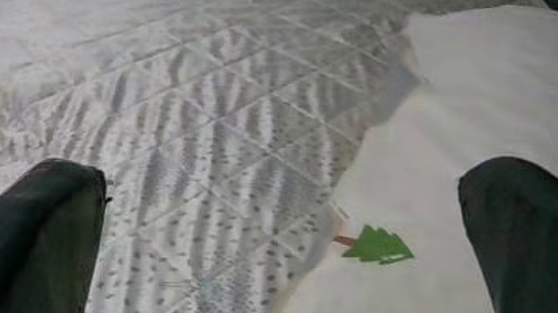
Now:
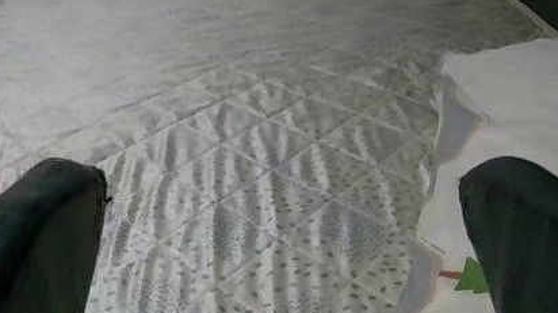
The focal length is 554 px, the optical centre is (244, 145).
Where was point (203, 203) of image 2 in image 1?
[141, 148]
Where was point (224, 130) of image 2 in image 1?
[177, 75]
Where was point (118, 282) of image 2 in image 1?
hidden
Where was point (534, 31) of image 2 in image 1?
out of view
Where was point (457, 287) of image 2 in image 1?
[345, 254]
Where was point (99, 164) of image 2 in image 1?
[45, 100]
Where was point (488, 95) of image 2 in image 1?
[435, 60]
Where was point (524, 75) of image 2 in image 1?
[476, 42]
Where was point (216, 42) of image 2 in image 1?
out of view
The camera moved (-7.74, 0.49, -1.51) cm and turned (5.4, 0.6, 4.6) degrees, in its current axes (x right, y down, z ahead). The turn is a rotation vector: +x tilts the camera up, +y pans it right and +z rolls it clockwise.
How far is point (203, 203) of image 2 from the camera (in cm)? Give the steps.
Match in image 1: (141, 148)
Lens distortion: small
Corrected for the turn = (141, 148) rotated by (-5.4, -0.6, -4.6) degrees = (137, 209)
Parallax in x = 137 - 203 = -66 px
Pixels from centre = 137 - 244 = -107 px
Depth = (focal length * move right - pixels from centre * move ahead) / parallax = (554 * (-7.74) - (-107) * (-1.51)) / (-66) = (-4287.96 - 161.57) / (-66) = -4449.53 / (-66) = 67.4 cm
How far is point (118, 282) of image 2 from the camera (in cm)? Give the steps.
Match in image 1: hidden, so can't triangulate
Depth by eye: about 57.7 cm
